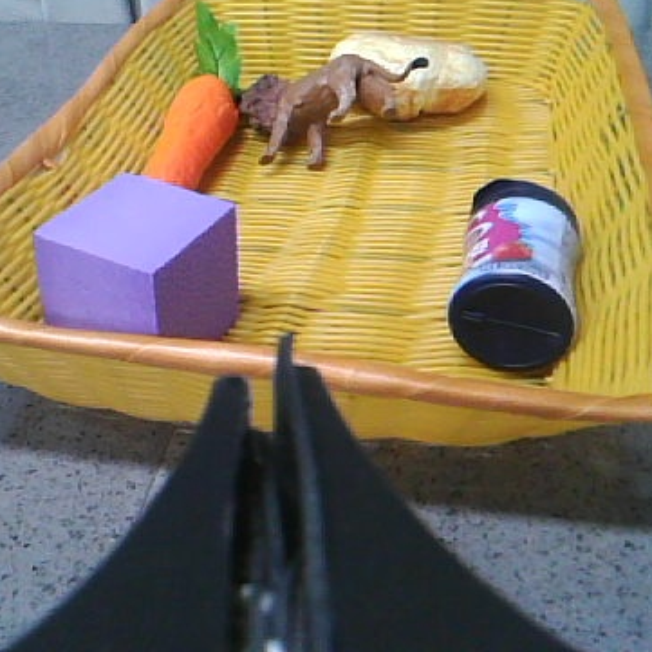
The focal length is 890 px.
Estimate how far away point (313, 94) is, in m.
0.511
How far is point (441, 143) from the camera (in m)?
0.533
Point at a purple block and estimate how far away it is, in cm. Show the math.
Location: (139, 259)
Edges: (36, 245), (237, 263)
Apparent size = √((237 − 36)² + (263 − 245)²) = 202 px
Real size ≈ 8.3 cm
Depth = focal length × real size ÷ apparent size = 890 × 8.3 ÷ 202 = 36.6 cm
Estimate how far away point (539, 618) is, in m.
0.276
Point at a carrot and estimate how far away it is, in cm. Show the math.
Location: (199, 123)
Edges: (178, 90), (237, 109)
Apparent size = √((237 − 178)² + (109 − 90)²) = 62 px
Real size ≈ 3.6 cm
Depth = focal length × real size ÷ apparent size = 890 × 3.6 ÷ 62 = 51.7 cm
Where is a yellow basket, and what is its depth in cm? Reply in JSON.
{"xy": [353, 246], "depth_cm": 44.9}
